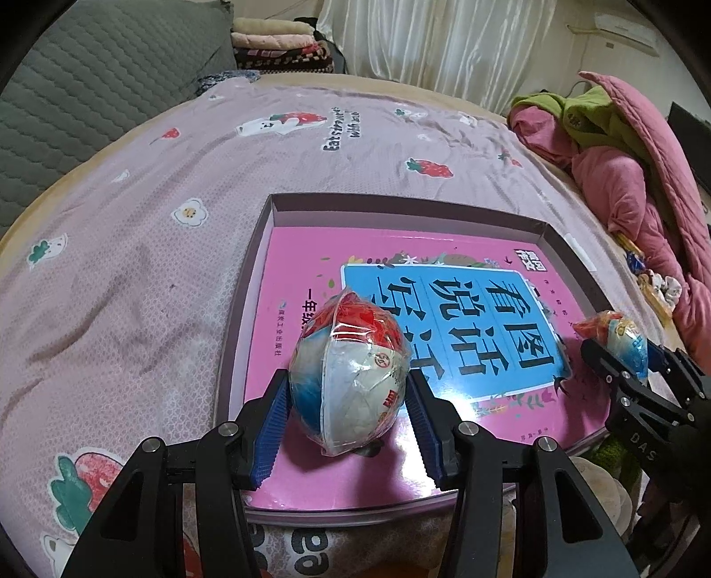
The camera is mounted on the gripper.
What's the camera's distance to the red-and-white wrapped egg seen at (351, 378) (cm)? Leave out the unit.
9.4

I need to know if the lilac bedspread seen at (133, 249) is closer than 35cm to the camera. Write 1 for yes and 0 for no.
1

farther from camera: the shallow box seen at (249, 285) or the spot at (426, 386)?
shallow box seen at (249, 285)

